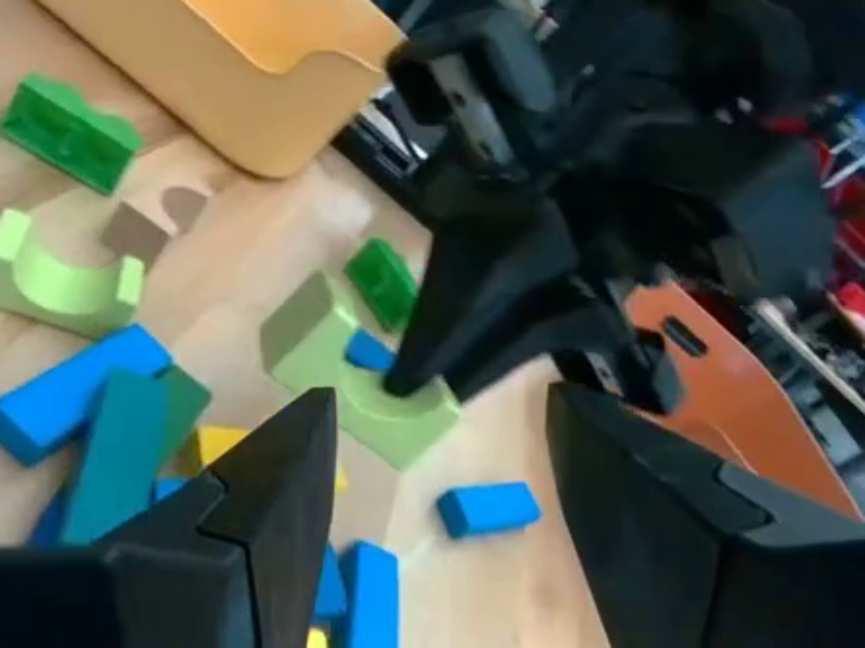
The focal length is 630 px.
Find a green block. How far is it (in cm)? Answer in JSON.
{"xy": [86, 141], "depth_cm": 32.8}
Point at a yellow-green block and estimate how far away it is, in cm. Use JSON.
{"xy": [397, 425], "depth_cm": 20.5}
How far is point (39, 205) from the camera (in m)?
0.308
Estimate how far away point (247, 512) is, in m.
0.064
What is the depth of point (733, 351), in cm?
59.6
